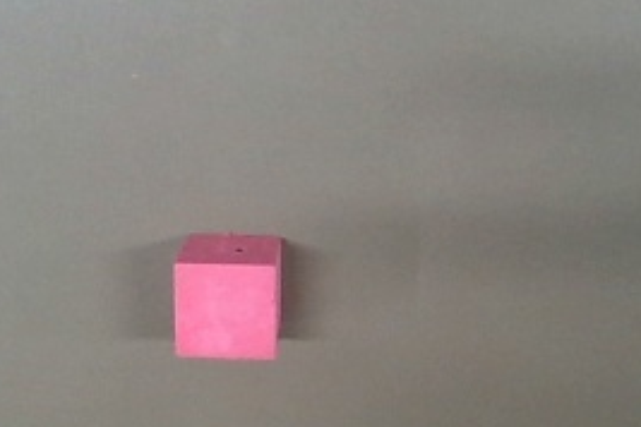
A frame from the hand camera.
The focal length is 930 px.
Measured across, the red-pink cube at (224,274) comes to 6.1 centimetres.
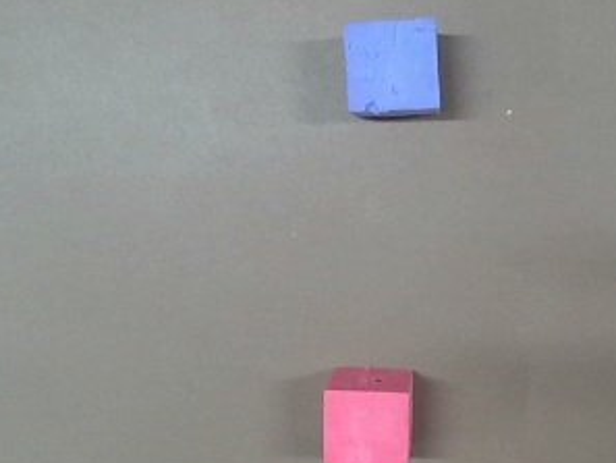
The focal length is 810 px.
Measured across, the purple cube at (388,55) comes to 5.9 centimetres.
